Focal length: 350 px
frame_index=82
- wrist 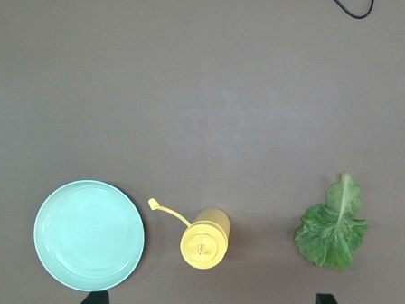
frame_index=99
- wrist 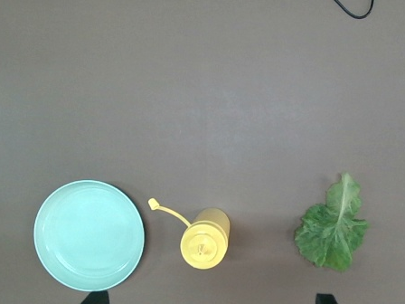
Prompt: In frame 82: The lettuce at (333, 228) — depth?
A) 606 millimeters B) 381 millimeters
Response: A)

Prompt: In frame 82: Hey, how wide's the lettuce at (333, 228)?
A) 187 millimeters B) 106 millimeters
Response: B)

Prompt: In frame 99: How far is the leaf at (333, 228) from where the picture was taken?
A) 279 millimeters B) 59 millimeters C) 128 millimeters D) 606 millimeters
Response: D)

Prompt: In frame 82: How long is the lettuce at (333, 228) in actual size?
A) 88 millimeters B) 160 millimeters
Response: B)

